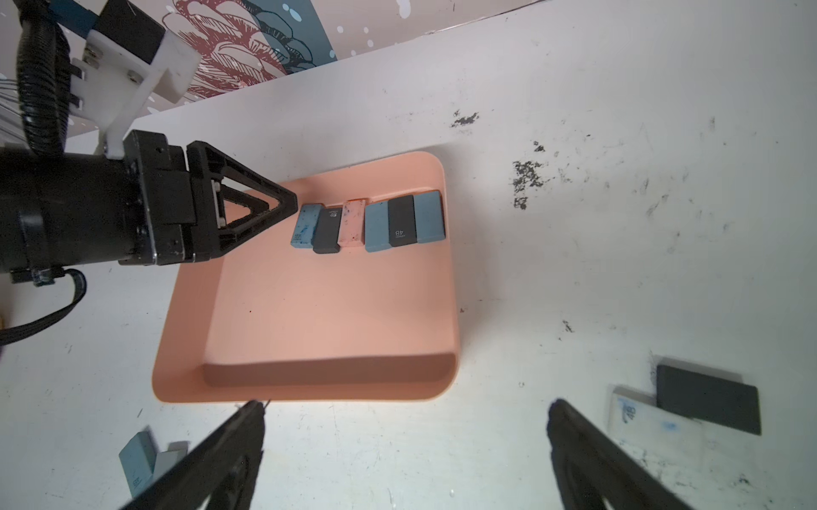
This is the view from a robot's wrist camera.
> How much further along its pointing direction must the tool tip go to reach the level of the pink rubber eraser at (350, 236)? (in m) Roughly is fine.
0.19 m ahead.
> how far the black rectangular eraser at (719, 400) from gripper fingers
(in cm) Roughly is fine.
The gap is 20 cm.
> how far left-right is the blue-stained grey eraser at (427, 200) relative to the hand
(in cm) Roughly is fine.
That's 2 cm right.
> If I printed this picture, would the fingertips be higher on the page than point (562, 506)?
Yes.
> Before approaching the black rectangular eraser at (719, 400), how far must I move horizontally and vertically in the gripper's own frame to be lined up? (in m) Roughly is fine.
It's 0.19 m right and 0.06 m down in the gripper's frame.
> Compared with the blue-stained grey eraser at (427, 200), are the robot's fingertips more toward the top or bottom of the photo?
The robot's fingertips are nearer the bottom of the photo than the blue-stained grey eraser at (427, 200).
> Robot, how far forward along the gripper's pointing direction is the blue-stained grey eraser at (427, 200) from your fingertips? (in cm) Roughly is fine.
Around 20 cm to go.
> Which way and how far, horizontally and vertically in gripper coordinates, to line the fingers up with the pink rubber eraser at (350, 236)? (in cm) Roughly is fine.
In the gripper's own frame, pointing the fingers straight at the pink rubber eraser at (350, 236) calls for a shift of 6 cm left and 2 cm down.
